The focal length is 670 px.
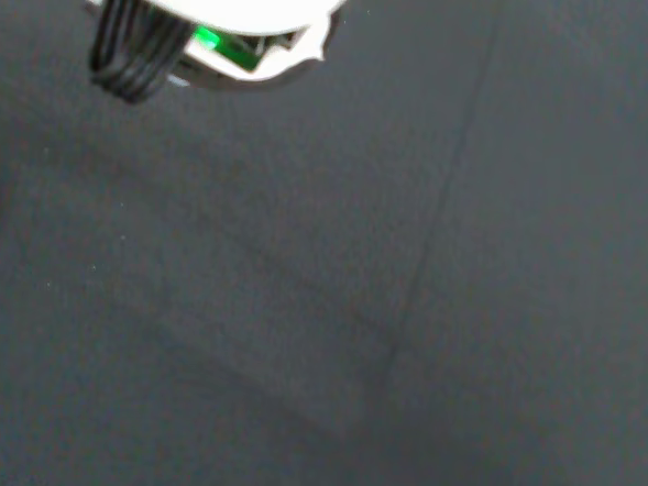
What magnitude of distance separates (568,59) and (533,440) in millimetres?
323

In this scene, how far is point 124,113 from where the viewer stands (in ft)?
1.061

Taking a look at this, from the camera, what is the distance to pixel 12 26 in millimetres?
309

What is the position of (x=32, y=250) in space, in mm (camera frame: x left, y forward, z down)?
(119, 280, 3)

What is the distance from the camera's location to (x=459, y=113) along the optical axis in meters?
0.458

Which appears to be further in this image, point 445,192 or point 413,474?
point 445,192

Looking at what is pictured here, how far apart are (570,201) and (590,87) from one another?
12.7 centimetres

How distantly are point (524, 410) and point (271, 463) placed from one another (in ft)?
0.557

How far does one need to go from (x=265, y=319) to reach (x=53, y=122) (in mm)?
131

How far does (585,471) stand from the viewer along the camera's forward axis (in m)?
0.406

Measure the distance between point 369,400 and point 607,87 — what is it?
38.6 cm

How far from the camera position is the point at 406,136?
42.2 centimetres

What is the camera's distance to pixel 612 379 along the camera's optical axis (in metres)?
0.448

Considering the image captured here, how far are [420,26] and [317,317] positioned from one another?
0.237m

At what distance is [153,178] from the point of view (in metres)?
0.320

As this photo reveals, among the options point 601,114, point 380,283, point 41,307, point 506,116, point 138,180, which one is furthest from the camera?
point 601,114

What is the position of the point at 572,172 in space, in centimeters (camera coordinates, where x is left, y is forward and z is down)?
(-18.6, 50.5, -5.3)

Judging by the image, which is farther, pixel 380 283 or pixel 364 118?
pixel 364 118

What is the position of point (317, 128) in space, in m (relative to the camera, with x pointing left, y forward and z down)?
(0.004, 0.385, -0.066)

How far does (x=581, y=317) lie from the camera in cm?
45.3

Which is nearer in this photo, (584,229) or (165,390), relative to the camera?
(165,390)

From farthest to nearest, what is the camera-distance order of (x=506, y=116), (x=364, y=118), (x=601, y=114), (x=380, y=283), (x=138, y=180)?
(x=601, y=114) > (x=506, y=116) > (x=364, y=118) > (x=380, y=283) > (x=138, y=180)

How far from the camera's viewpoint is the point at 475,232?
1.397ft
